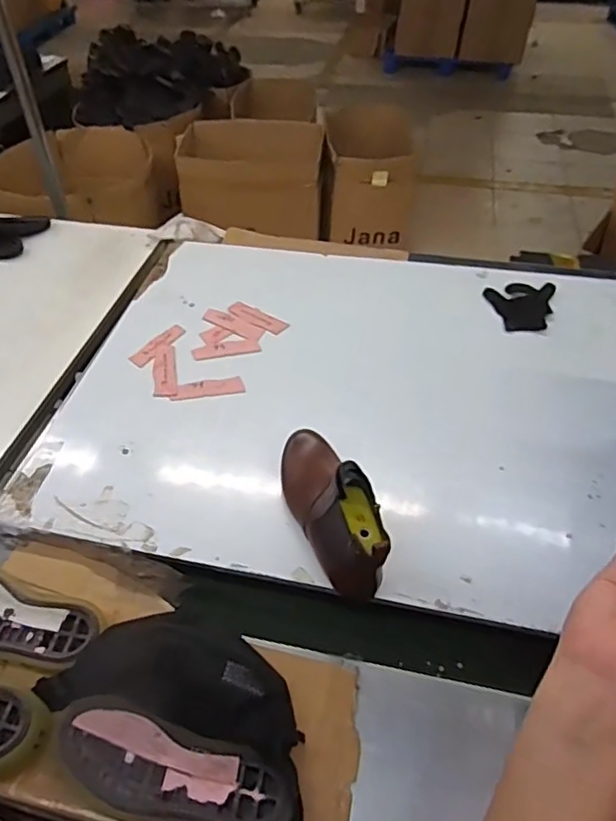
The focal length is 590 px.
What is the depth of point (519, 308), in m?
1.153
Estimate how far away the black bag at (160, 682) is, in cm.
68.7
